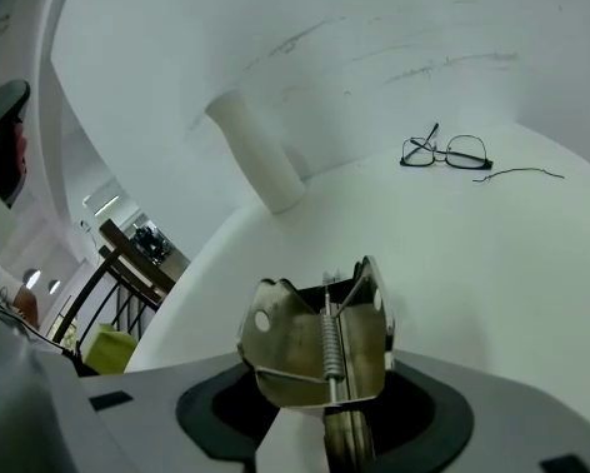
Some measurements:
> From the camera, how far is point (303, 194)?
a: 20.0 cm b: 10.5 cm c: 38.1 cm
c
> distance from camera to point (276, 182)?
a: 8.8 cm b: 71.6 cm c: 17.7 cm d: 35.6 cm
d
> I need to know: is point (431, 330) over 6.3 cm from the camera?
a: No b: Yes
b
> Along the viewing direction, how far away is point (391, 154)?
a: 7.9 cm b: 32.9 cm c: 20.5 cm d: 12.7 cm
b
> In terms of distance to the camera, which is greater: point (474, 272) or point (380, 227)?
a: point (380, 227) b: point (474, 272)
a
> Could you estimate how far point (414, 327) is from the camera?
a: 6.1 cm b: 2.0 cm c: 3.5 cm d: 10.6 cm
d
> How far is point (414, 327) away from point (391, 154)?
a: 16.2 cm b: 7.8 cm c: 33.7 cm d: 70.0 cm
c
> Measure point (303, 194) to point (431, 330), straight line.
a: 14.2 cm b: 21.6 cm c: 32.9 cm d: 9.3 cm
c
